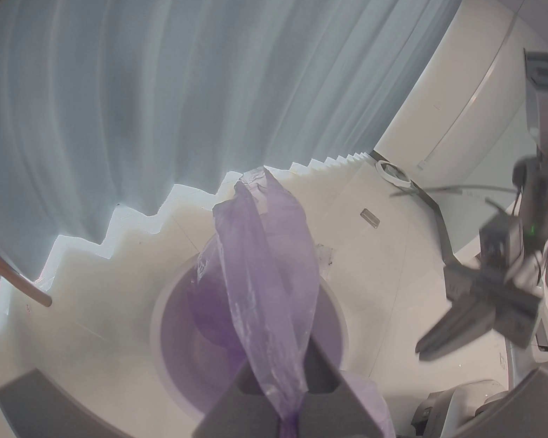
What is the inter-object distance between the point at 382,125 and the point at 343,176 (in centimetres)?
78.7

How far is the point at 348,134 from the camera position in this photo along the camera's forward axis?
42.65 inches

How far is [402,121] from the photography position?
1518 millimetres

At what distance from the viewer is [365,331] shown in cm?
46.0

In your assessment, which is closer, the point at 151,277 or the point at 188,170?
the point at 151,277

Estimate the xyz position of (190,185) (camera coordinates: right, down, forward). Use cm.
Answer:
(-26.2, -10.7, 54.2)

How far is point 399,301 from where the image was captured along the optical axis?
1.905ft

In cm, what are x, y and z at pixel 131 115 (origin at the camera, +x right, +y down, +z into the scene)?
(-25.2, -18.4, 24.6)

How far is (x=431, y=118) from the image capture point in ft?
4.35

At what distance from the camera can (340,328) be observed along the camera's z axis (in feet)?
0.66

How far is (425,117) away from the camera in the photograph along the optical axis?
1364 mm

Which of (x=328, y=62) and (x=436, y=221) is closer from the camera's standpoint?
(x=328, y=62)

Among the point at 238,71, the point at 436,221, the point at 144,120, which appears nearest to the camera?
the point at 144,120

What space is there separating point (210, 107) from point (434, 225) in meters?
1.88

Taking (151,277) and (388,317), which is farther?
(388,317)

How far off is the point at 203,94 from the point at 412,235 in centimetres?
130.1

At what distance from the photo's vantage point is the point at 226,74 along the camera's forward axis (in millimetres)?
340

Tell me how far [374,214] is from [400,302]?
552mm

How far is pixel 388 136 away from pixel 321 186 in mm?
1388

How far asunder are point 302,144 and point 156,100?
0.66 meters

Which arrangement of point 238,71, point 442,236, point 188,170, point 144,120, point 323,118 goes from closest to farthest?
point 144,120
point 238,71
point 188,170
point 323,118
point 442,236

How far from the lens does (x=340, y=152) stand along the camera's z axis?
123.6 centimetres

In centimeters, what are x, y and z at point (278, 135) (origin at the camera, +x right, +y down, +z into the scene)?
(1.6, -34.0, 70.9)
